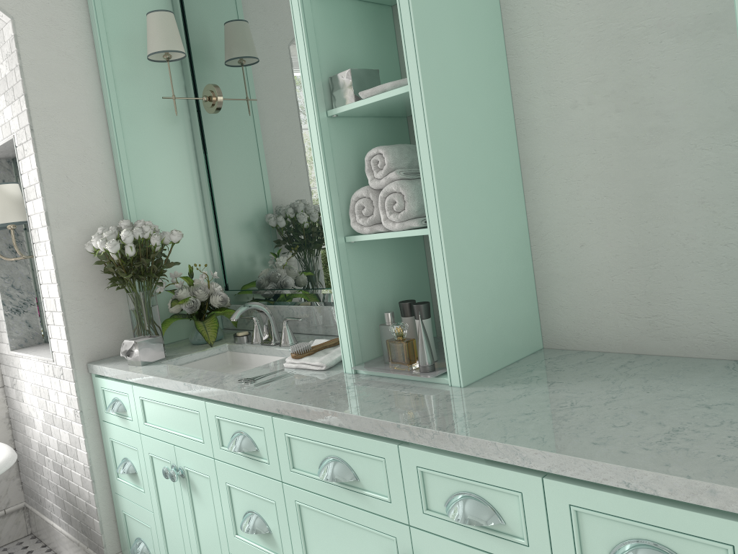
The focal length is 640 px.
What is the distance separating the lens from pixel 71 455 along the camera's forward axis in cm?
315

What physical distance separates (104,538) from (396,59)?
2.57 metres

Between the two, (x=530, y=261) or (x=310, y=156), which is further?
(x=310, y=156)

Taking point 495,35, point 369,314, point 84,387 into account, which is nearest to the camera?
point 495,35

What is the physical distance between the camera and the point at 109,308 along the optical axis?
310cm

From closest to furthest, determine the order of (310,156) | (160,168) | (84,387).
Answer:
(310,156), (84,387), (160,168)

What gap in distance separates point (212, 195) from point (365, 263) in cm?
149

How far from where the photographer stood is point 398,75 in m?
2.34

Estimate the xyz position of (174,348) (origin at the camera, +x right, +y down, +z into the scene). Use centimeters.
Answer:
(-94, 47, 308)

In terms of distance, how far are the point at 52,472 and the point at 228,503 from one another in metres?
1.68

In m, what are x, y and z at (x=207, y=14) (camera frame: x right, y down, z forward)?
(-0.80, -1.17, 3.17)

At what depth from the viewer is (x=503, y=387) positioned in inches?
68.5

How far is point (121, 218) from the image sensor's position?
317 cm

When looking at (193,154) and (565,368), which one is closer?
(565,368)

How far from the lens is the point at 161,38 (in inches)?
118

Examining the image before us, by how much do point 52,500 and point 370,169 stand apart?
279cm

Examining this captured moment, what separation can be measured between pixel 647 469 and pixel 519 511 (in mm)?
332

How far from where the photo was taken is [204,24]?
3198mm

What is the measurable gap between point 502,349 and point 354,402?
481mm

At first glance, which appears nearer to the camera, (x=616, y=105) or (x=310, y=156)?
(x=616, y=105)

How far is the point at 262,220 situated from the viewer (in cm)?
309

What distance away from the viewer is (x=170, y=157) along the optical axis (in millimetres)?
3309

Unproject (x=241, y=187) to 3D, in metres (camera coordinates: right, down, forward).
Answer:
(-0.64, -0.31, 3.18)
